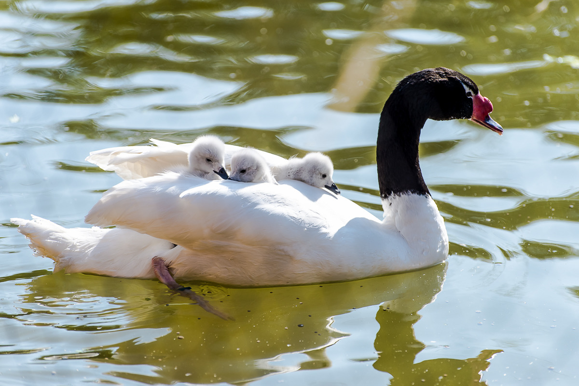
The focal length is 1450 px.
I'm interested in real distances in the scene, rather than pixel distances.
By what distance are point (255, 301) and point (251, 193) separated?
0.80 metres

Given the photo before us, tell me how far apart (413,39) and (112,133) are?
20.4 ft

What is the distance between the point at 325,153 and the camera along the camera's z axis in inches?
529

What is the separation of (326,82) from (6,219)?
6343 millimetres

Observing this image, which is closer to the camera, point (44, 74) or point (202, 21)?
point (44, 74)

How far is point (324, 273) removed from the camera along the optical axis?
9.12m

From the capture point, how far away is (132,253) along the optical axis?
9586 millimetres

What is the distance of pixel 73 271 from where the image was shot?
376 inches

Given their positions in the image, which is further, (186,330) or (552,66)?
(552,66)

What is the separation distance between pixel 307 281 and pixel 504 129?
556cm

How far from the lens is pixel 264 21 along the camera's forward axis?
19.9m

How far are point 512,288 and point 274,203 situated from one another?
5.84ft

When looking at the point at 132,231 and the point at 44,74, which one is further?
the point at 44,74

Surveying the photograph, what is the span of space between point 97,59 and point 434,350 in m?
10.1

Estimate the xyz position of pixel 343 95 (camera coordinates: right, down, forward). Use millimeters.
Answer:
(597, -1067, 15937)

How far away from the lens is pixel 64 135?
13.7m

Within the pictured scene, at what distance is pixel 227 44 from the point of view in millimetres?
18578

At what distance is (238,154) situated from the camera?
9.40m

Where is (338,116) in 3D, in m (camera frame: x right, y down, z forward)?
(0.51, -0.79, 14.93)

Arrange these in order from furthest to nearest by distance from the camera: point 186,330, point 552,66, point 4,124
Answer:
point 552,66
point 4,124
point 186,330

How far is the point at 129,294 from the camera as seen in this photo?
9.22 metres

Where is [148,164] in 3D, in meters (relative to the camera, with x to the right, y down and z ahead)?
(-0.95, -0.19, 9.78)

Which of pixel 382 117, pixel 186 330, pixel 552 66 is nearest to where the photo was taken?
pixel 186 330
